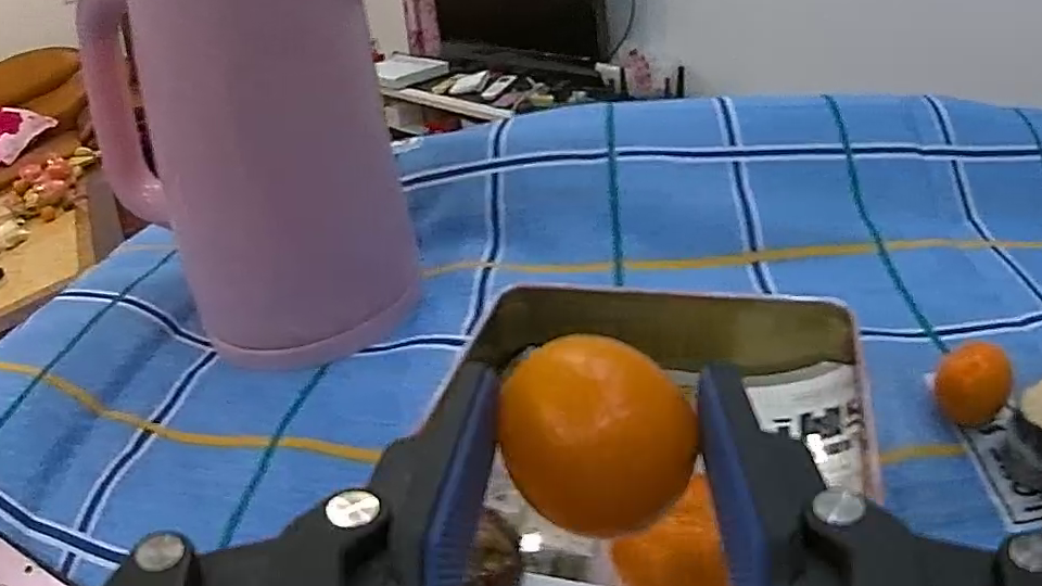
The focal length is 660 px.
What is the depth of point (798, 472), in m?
0.087
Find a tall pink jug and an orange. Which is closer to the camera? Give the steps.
Tall pink jug: at (275, 186), depth: about 28.3 cm
Orange: at (600, 435), depth: about 10.7 cm
Comparison: 10.7 < 28.3
Closer: orange
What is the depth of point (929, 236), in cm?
37.6
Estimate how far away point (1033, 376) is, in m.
0.260
